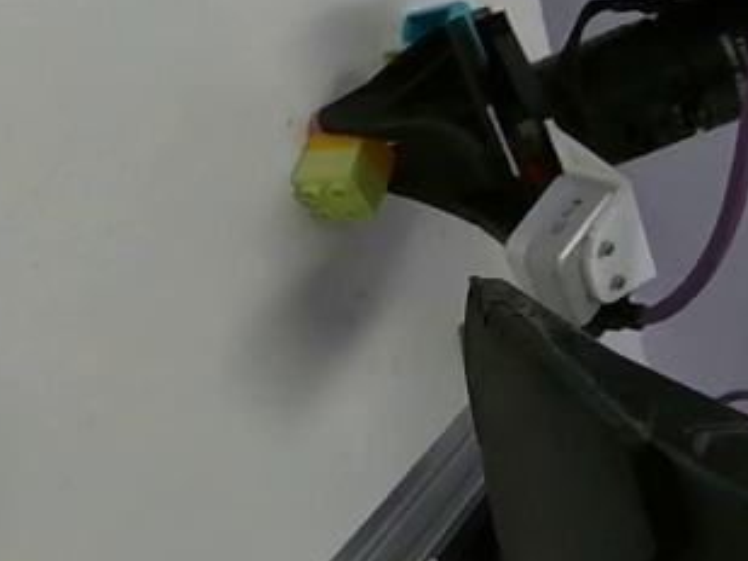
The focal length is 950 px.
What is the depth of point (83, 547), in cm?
34.5
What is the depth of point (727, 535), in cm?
6.6
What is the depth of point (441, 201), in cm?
45.2
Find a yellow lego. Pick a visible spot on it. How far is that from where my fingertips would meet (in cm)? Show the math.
Where the fingertips would meet: at (218, 297), depth ≈ 14.9 cm
Yellow lego: at (344, 170), depth ≈ 44.8 cm
Forward = object depth - fingertip depth = 44.8 - 14.9 = 29.9 cm
Right of the fingertips ≈ 4.8 cm
Down from the fingertips ≈ -2.6 cm
Total distance = sqrt(forward^2 + right^2 + down^2) = sqrt(29.9^2 + 4.8^2 + (-2.6)^2) = 30.4 cm
